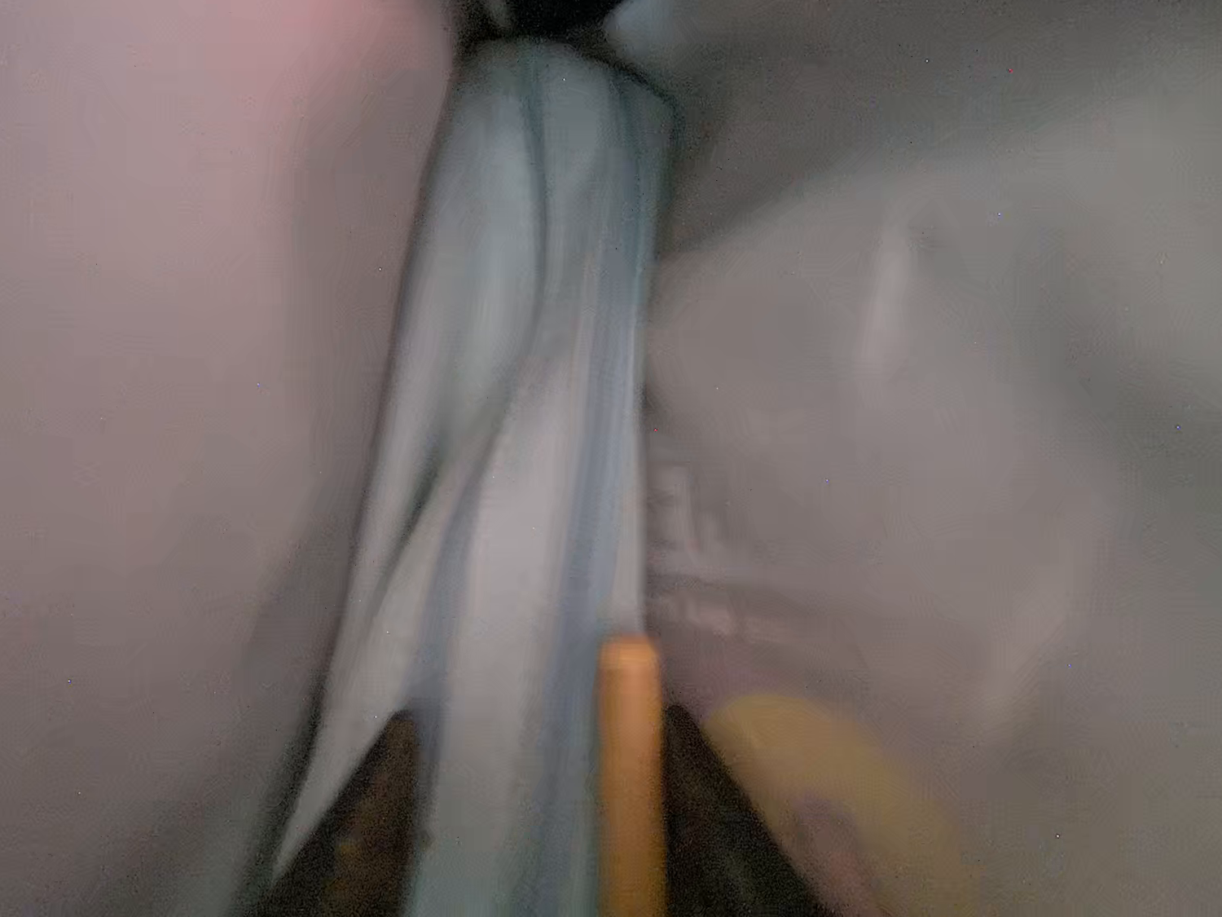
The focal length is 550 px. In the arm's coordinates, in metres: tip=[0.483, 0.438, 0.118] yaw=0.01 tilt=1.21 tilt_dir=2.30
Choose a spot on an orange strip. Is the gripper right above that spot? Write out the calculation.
Orange strip: pixel (629, 769)
Where the gripper would land: (534, 737)
Gap right in the picture ~ 0.018 m
Gap up in the picture ~ -0.001 m
Picture right, in the arm's axes = (cos(yaw), sin(yaw)) = (cos(0.01), sin(0.01)) = (1.000, 0.010)
Picture up, in the arm's axes = (-sin(yaw), cos(yaw)) = (-0.010, 1.000)
Move = gap right * picture right + gap up * picture up = 0.018 * (1.000, 0.010) + (-0.001) * (-0.010, 1.000) = (0.018, -0.001) m
Target = tip + move = (0.483, 0.438) + (0.018, -0.001) = (0.501, 0.437) m
Distance to move = sqrt(0.018**2 + (-0.001)**2) = 0.018 m
Lined up (within 0.02 m)? 0.018 < 0.02, so yes
